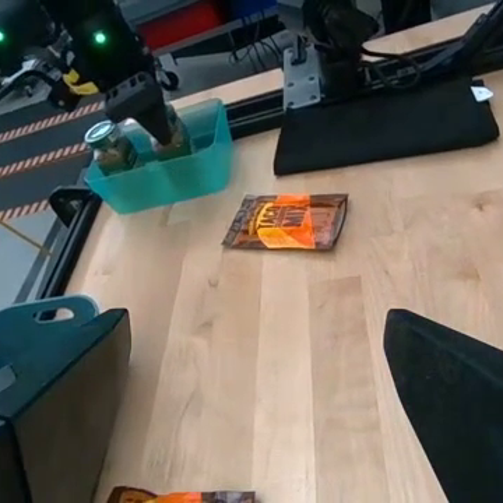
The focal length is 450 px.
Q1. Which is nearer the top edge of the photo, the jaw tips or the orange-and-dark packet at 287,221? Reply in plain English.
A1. The orange-and-dark packet at 287,221 is closer to the top edge than the jaw tips.

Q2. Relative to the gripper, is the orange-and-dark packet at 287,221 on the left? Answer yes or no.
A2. No.

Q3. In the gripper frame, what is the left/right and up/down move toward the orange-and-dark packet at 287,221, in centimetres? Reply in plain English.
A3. In the tool frame, pointing the fingers straight at the orange-and-dark packet at 287,221 calls for a shift of 6cm to the right and 7cm down.

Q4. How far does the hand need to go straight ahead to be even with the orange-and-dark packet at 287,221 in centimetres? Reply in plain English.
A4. Along the gripper's pointing direction, the orange-and-dark packet at 287,221 lies ahead of the fingertips by 37cm.

